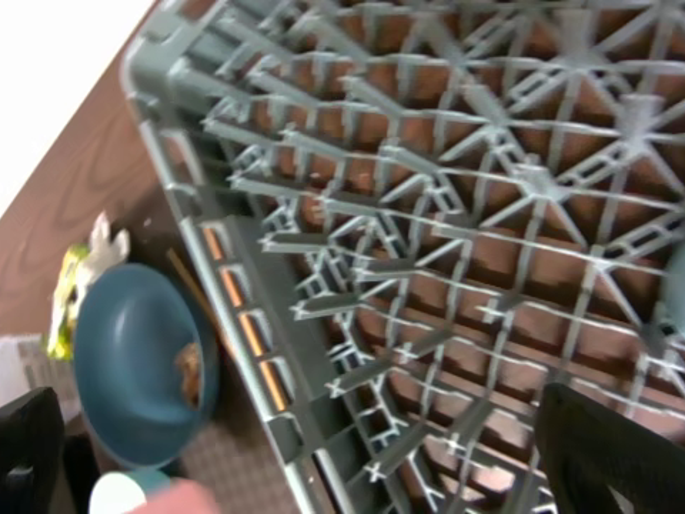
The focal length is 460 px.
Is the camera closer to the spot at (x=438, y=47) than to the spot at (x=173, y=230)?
yes

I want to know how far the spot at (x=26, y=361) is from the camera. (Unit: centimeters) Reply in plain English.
Somewhere near 53.1 cm.

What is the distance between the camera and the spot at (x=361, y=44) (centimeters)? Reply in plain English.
35.4 cm from the camera.

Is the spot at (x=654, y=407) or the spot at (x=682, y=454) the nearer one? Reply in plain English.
the spot at (x=682, y=454)

